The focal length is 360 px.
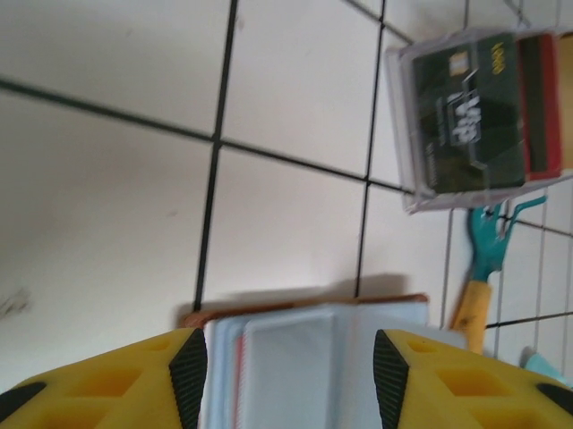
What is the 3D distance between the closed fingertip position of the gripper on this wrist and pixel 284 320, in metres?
0.068

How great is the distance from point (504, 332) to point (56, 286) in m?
0.371

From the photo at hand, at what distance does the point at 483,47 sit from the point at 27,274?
25.0cm

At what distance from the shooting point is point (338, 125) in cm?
19.9

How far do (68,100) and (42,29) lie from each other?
0.023 m

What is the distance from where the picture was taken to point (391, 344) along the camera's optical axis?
80 mm

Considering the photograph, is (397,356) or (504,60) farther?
(504,60)

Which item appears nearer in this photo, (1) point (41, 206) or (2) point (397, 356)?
(2) point (397, 356)

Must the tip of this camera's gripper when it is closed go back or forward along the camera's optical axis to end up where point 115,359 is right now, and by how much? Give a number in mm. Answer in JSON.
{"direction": "back", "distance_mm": 21}

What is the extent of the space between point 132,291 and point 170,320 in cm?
2.0

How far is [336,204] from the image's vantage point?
0.651 feet

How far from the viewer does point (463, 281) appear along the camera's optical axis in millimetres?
285

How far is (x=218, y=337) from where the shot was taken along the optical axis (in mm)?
144

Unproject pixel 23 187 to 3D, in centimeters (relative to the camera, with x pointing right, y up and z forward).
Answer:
(-8.5, 1.0, 11.4)

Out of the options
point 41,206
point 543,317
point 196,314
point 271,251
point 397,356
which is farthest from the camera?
point 543,317

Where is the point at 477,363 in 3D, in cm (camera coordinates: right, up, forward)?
(3.9, -2.9, 7.0)

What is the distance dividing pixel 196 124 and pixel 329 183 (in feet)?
0.263

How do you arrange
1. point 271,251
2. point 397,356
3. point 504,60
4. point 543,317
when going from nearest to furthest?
point 397,356 < point 271,251 < point 504,60 < point 543,317

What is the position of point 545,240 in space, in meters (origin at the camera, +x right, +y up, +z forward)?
(0.296, -0.028, 0.397)

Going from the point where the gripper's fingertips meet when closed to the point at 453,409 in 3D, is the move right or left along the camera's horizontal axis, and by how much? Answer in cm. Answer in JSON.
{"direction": "right", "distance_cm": 2.5}

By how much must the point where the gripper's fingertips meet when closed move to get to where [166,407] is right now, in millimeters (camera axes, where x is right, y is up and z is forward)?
(-24, -3, -26)

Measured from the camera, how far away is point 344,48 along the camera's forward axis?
200 mm

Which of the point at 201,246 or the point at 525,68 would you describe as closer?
the point at 201,246

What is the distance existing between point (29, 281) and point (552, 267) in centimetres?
50.0

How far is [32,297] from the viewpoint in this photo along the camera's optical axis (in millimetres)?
116

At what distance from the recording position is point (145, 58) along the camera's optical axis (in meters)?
0.136

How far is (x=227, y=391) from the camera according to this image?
146mm
